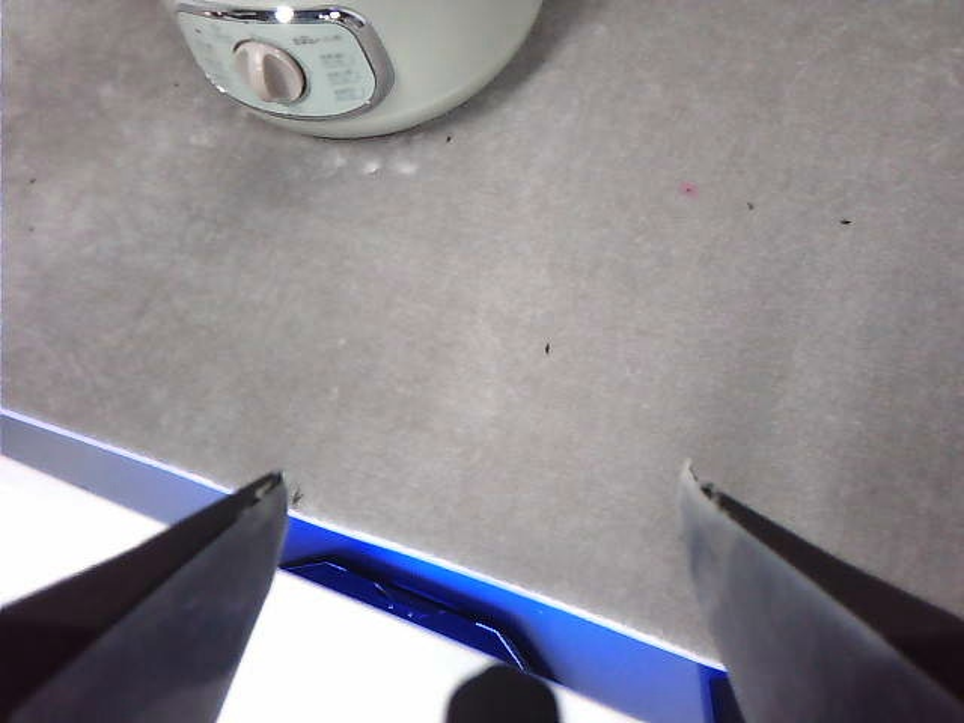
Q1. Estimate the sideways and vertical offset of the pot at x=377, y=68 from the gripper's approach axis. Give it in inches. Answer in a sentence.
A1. Move the gripper 2.5 inches to the left and 3.4 inches up.

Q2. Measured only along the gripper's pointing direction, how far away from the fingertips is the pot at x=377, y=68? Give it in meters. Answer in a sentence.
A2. The pot at x=377, y=68 lies ahead of the gripper tips, along the gripper axis, by 0.286 meters.

